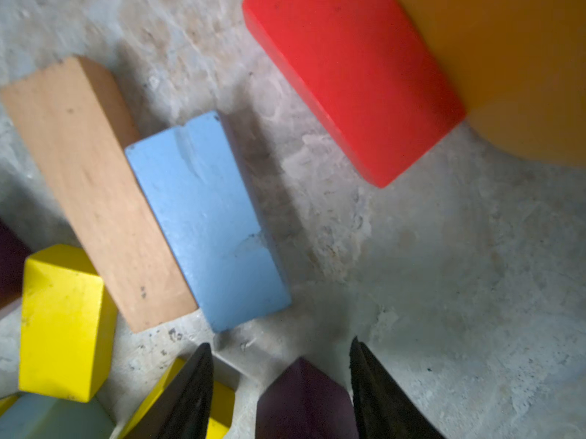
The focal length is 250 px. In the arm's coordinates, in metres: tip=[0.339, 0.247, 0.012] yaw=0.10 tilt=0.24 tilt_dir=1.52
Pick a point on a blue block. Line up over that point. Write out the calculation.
Blue block: at (185, 163)
Spot straight below the gripper: (277, 343)
Offset right in the picture ~ -0.026 m
Offset up in the picture ~ 0.068 m
Picture right, in the arm's axes = (cos(yaw), sin(yaw)) = (cos(0.10), sin(0.10)) = (0.995, 0.100)
Picture up, in the arm's axes = (-sin(yaw), cos(yaw)) = (-0.100, 0.995)
Move = offset right * picture right + offset up * picture up = -0.026 * (0.995, 0.100) + 0.068 * (-0.100, 0.995) = (-0.033, 0.065) m
New position = tip + move = (0.339, 0.247) + (-0.033, 0.065) = (0.306, 0.312) m
Length of the move = sqrt((-0.033)**2 + 0.065**2) = 0.073 m
Lined up to begin with (within 0.02 m)? 0.073 >= 0.02, so no
